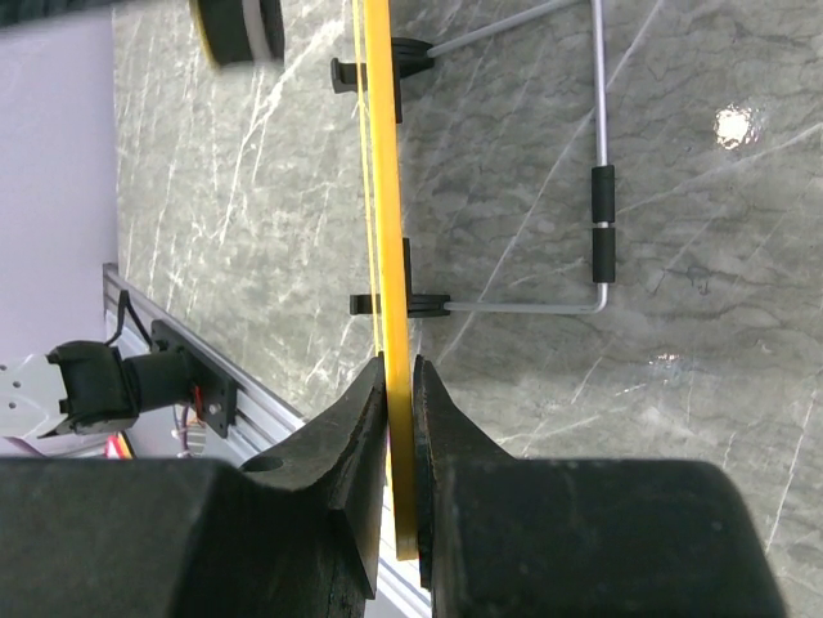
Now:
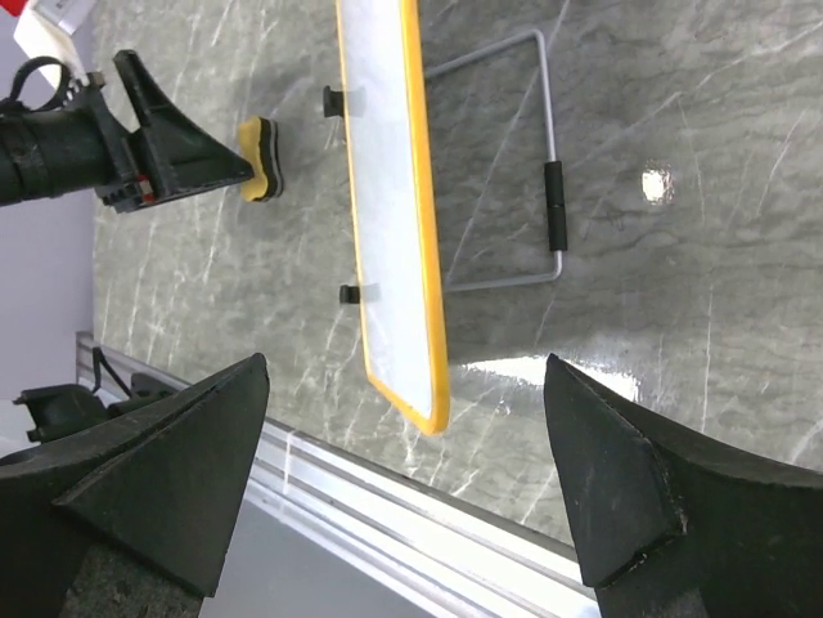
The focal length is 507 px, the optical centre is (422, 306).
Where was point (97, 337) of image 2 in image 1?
[121, 273]
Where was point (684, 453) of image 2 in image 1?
on the gripper
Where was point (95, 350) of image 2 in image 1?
[122, 292]
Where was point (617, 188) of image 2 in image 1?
[708, 239]
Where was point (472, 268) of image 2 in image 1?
[509, 296]
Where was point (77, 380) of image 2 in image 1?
[104, 314]
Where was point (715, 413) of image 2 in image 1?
[786, 542]
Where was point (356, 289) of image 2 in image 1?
[369, 297]
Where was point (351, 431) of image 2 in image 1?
hidden
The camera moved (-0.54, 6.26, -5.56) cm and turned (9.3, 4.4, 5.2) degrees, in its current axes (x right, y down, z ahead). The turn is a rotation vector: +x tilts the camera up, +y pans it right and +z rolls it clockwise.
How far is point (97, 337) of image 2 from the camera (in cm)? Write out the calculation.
Match in image 1: (121, 273)
Lens distortion: small
Corrected for the turn = (121, 273) rotated by (-9.3, -4.4, -5.2) degrees = (65, 387)
Disparity in y = 387 − 337 = 50 px
Pixels from centre = 387 − 306 = 81 px
Depth = (focal length × move down − pixels from centre × move ahead) / disparity = (507 × 6.26 − 81 × (-5.56)) / 50 = (3173.82 − (-450.36)) / 50 = 3624.18 / 50 = 72.5 cm
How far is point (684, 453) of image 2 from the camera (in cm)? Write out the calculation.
Match in image 1: it moves with the camera, so can't triangulate
Depth by eye ≈ 7.8 cm
